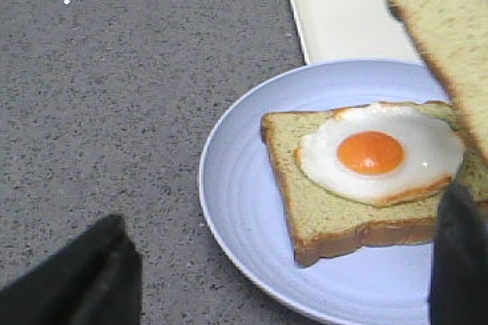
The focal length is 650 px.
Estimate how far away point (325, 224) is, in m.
0.372
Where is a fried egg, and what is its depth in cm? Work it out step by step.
Position in the image: (379, 155)
Opposite edges: (297, 154), (462, 154)
Apparent size = 462 − 297 = 165 px
Real size ≈ 10.2 cm
Distance = focal length × real size / apparent size = 650 × 10.2 / 165 = 40.2 cm
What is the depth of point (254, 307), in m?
0.360
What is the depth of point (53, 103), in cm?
48.9
